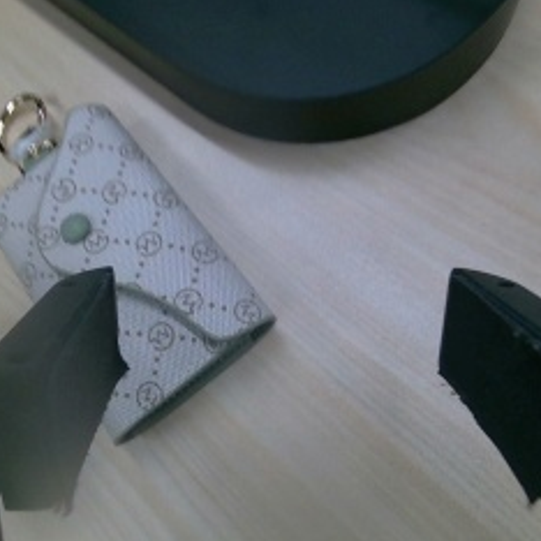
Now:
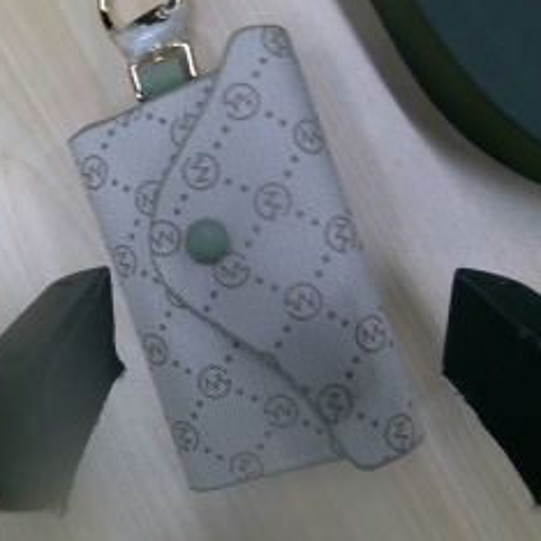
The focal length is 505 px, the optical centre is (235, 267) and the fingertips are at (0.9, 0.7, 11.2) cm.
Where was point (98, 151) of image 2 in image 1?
out of view
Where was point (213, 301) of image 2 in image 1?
[88, 264]
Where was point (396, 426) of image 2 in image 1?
[242, 308]
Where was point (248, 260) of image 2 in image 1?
[106, 231]
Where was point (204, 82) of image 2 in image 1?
[58, 146]
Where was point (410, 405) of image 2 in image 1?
[252, 295]
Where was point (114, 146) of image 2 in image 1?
[10, 204]
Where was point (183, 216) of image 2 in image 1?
[57, 220]
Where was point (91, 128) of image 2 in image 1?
out of view
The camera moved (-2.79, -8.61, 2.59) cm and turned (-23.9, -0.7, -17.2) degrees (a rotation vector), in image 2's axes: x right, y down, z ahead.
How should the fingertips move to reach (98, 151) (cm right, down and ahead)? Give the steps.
Match in image 1: out of view, so can't triangulate
Depth by eye ≈ 12.9 cm
Right of the camera = (x − centre x) × depth ÷ focal length = (98 − 235) × 12.9 ÷ 505 = -3.5 cm
Down from the camera = (y − centre y) × depth ÷ focal length = (151 − 267) × 12.9 ÷ 505 = -3.0 cm
Offset = (right, down, depth) − fingertips = (-3.5, -3.0, 12.9) − (0.9, 0.7, 11.2) = (-4.4, -3.7, 1.7) cm
Would closing now pinch that exact spot? no
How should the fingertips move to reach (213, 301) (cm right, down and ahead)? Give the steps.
Match in image 1: (88, 264)
Lens distortion: small
With the camera's turn undone = (88, 264) rotated by (23.9, 0.7, 17.2) degrees = (120, -7)
Parallax in y = -7 − 301 = -308 px
Pixels from centre = -7 − 267 = -274 px
Depth = (focal length × move down − pixels from centre × move ahead) ÷ parallax = (505 × (-8.61) − (-274) × 2.59) ÷ (-308) = (-4348.05 − (-709.66)) ÷ (-308) = -3638.39 ÷ (-308) = 11.8 cm
Right of the camera = (x − centre x) × depth ÷ focal length = (213 − 235) × 11.8 ÷ 505 = -0.5 cm
Down from the camera = (y − centre y) × depth ÷ focal length = (301 − 267) × 11.8 ÷ 505 = 0.8 cm
Offset = (right, down, depth) − fingertips = (-0.5, 0.8, 11.8) − (0.9, 0.7, 11.2) = (-1.4, 0.1, 0.6) cm
Would closing now pinch that exact spot? yes
